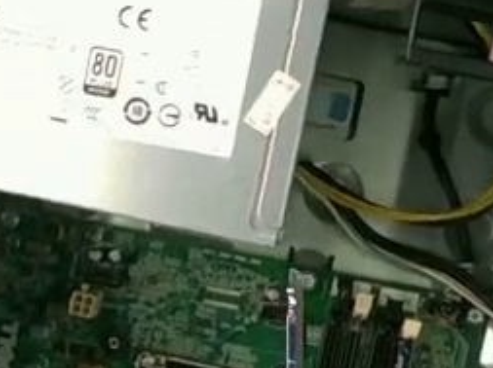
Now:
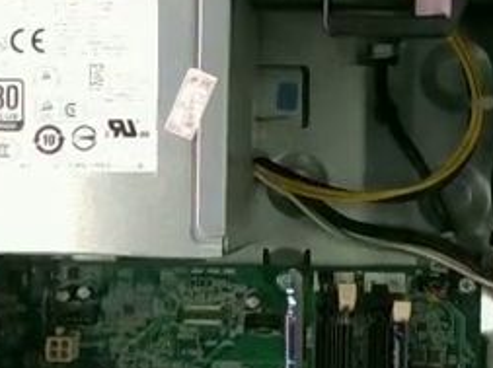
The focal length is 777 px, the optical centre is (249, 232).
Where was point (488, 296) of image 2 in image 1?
[492, 330]
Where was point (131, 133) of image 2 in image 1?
[213, 119]
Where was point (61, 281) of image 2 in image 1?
[95, 241]
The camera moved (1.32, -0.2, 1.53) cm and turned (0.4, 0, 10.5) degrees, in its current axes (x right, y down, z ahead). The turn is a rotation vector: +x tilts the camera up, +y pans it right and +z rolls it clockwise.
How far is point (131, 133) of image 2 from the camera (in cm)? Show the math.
Match in image 1: (213, 119)
Lens distortion: small
Corrected for the turn = (213, 119) rotated by (-0.4, 0, -10.5) degrees = (194, 133)
Disparity in x = 194 − 131 = 63 px
Pixels from centre = 194 − 249 = -55 px
Depth = (focal length × move right − pixels from centre × move ahead) ÷ disparity = (777 × 1.32 − (-55) × 1.53) ÷ 63 = (1025.64 − (-84.15)) ÷ 63 = 1109.79 ÷ 63 = 17.6 cm
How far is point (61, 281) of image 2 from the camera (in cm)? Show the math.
Match in image 1: (95, 241)
Lens distortion: small
Corrected for the turn = (95, 241) rotated by (-0.4, 0, -10.5) degrees = (100, 274)
Disparity in x = 100 − 61 = 39 px
Pixels from centre = 100 − 249 = -149 px
Depth = (focal length × move right − pixels from centre × move ahead) ÷ disparity = (777 × 1.32 − (-149) × 1.53) ÷ 39 = (1025.64 − (-227.97)) ÷ 39 = 1253.61 ÷ 39 = 32.1 cm
